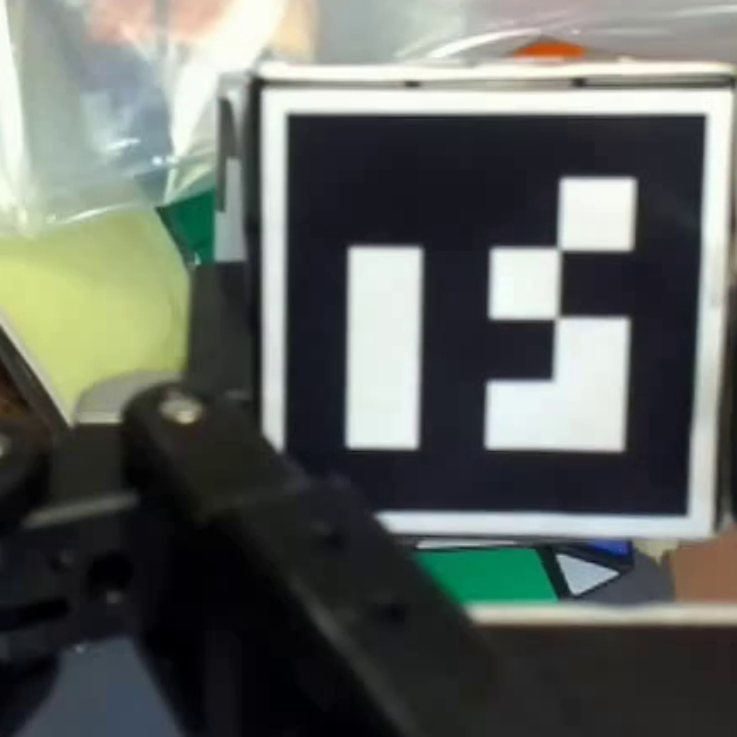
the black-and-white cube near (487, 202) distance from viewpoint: 14 centimeters
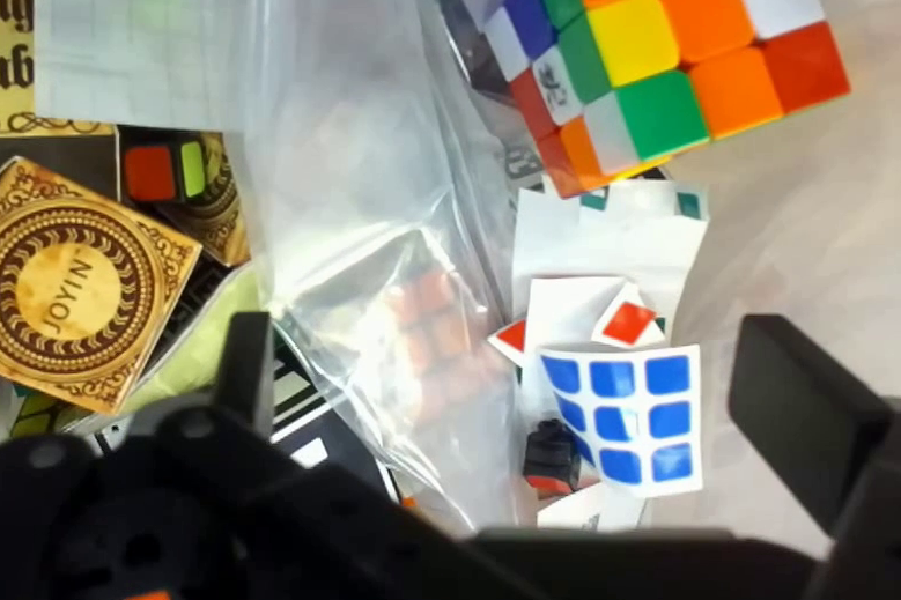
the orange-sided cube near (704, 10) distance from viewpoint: 19 centimeters
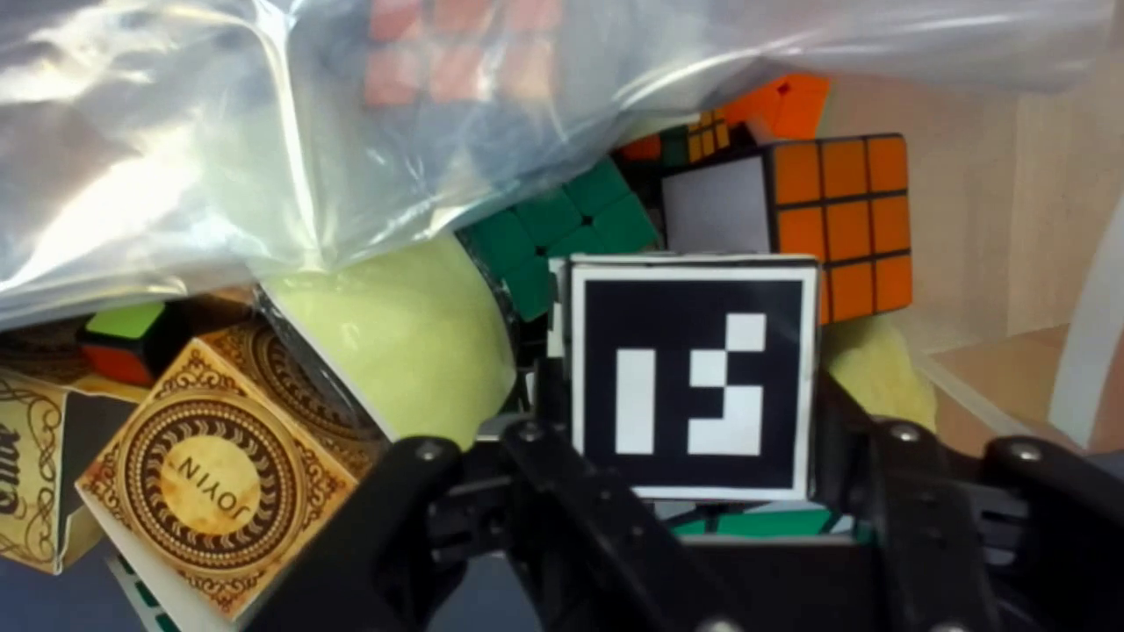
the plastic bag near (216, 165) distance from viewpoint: 16 centimeters
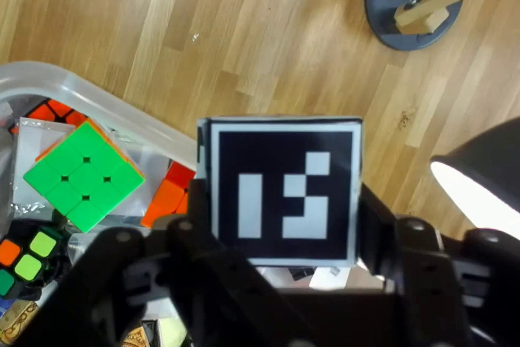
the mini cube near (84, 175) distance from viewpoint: 26 centimeters
